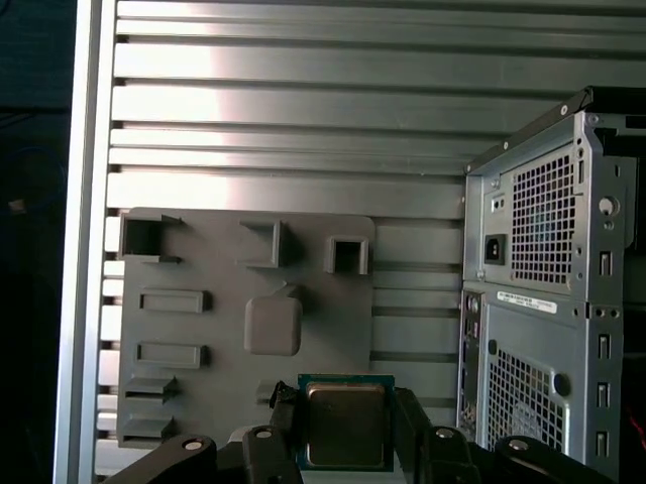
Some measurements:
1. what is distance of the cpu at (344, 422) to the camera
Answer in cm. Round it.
About 15 centimeters from the camera.
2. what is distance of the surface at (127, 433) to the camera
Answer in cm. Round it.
About 32 centimeters from the camera.
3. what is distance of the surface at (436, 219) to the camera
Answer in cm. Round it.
About 36 centimeters from the camera.
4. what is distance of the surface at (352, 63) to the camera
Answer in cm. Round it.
About 36 centimeters from the camera.
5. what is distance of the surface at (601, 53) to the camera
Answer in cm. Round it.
About 36 centimeters from the camera.
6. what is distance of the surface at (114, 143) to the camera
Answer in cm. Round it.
About 36 centimeters from the camera.
